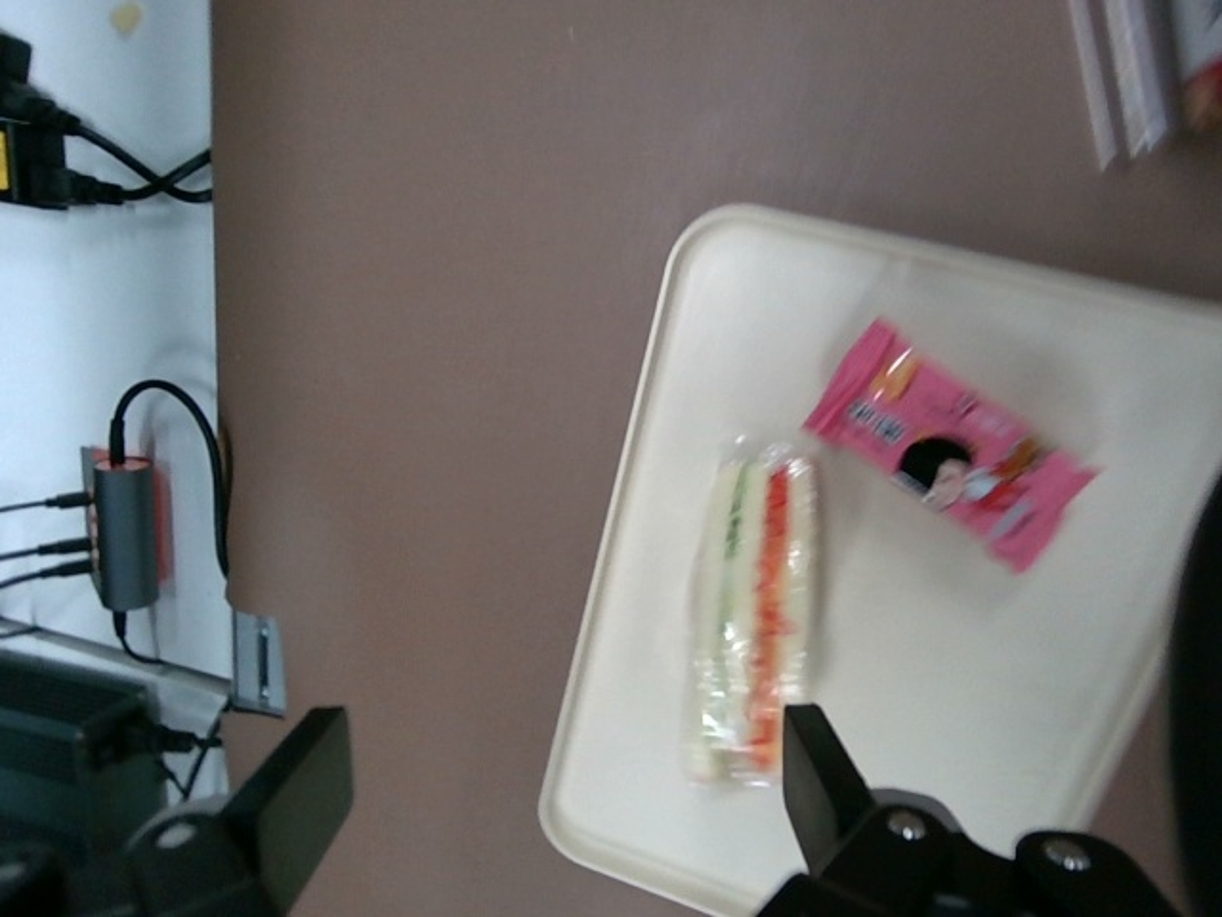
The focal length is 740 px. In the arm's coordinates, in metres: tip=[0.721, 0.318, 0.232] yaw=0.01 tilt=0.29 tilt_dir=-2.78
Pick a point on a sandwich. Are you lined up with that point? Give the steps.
Sandwich: at (758, 606)
Spot straight below the gripper: (723, 465)
Error right in the image ~ 0.025 m
Error up in the image ~ -0.049 m
Image right, in the arm's axes = (cos(yaw), sin(yaw)) = (cos(0.01), sin(0.01)) = (1.000, 0.010)
Image up, in the arm's axes = (-sin(yaw), cos(yaw)) = (-0.010, 1.000)
Move = error right * image right + error up * image up = 0.025 * (1.000, 0.010) + (-0.049) * (-0.010, 1.000) = (0.025, -0.049) m
Target = tip + move = (0.721, 0.318) + (0.025, -0.049) = (0.746, 0.269) m
Distance to move = sqrt(0.025**2 + (-0.049)**2) = 0.055 m
Lined up (within 0.02 m)? 0.055 >= 0.02, so no
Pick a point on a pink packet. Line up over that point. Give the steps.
Pink packet: at (949, 467)
Spot straight below the gripper: (723, 465)
Error right in the image ~ 0.100 m
Error up in the image ~ 0.011 m
Image right, in the arm's axes = (cos(yaw), sin(yaw)) = (cos(0.01), sin(0.01)) = (1.000, 0.010)
Image up, in the arm's axes = (-sin(yaw), cos(yaw)) = (-0.010, 1.000)
Move = error right * image right + error up * image up = 0.100 * (1.000, 0.010) + 0.011 * (-0.010, 1.000) = (0.100, 0.012) m
Target = tip + move = (0.721, 0.318) + (0.100, 0.012) = (0.821, 0.330) m
Distance to move = sqrt(0.100**2 + 0.012**2) = 0.101 m
Already lined up (within 0.02 m)? 0.101 >= 0.02, so no
